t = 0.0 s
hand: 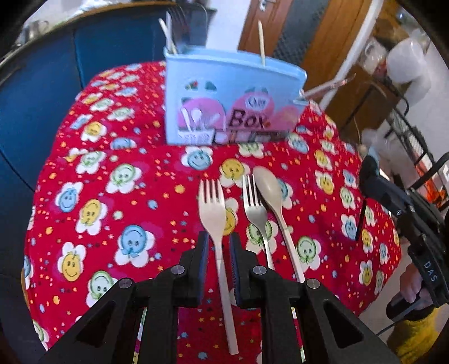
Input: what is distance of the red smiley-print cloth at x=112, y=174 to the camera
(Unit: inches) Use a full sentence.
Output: The range from the camera to the red smiley-print cloth at x=112, y=174 is 6.5 in.
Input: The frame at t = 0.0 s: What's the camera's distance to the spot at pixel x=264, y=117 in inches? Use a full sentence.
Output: The camera is separated from the spot at pixel x=264, y=117 by 7.8 in.
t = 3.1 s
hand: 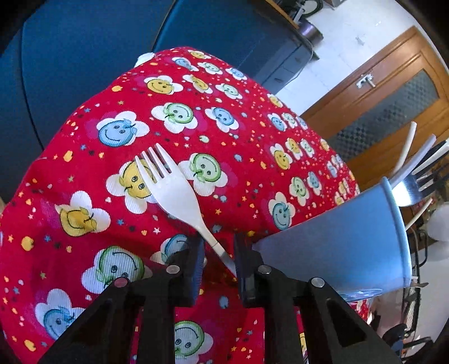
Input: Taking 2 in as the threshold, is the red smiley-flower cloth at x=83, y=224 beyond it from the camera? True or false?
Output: True.
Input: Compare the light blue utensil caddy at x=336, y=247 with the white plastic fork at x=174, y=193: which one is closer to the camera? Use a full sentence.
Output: Measured from the camera, the closer of the light blue utensil caddy at x=336, y=247 and the white plastic fork at x=174, y=193 is the light blue utensil caddy.
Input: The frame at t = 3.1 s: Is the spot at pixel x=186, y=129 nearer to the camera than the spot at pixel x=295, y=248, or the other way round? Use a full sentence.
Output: Between the spot at pixel x=295, y=248 and the spot at pixel x=186, y=129, the one that comes first in depth is the spot at pixel x=295, y=248.
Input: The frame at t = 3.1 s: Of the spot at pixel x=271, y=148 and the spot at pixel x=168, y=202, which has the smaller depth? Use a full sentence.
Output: For the spot at pixel x=271, y=148 versus the spot at pixel x=168, y=202, closer to the camera is the spot at pixel x=168, y=202.
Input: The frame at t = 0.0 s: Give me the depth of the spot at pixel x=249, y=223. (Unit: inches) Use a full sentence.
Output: Measured from the camera, the spot at pixel x=249, y=223 is 6.6 in away.
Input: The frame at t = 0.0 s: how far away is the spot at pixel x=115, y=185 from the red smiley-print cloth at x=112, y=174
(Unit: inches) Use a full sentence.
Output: Between the red smiley-print cloth at x=112, y=174 and the spot at pixel x=115, y=185, the distance is 0.6 in.
